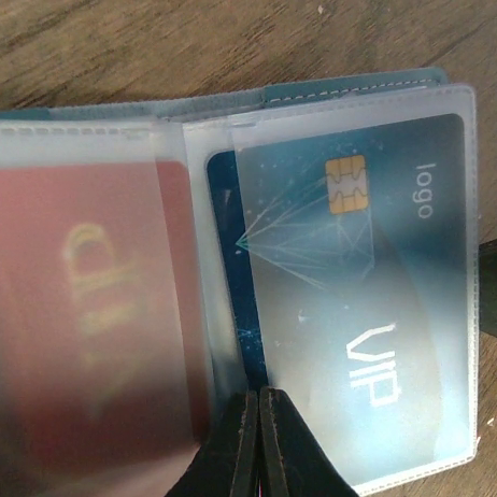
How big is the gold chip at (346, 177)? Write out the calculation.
Actual span ≈ 1.1 cm
Endpoints: (344, 157), (350, 211)
Span in pixels = sqrt((350 - 344)^2 + (211 - 157)^2) = 54 px
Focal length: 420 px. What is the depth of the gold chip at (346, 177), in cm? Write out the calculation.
Distance = focal length * actual span / span in pixels = 420 * 1.1 / 54 = 8.6 cm
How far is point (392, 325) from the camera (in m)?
0.099
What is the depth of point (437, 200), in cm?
9.3
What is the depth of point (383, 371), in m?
0.101
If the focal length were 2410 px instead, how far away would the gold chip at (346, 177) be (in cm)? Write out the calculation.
Distance = focal length * actual span / span in pixels = 2410 * 1.1 / 54 = 49.1 cm
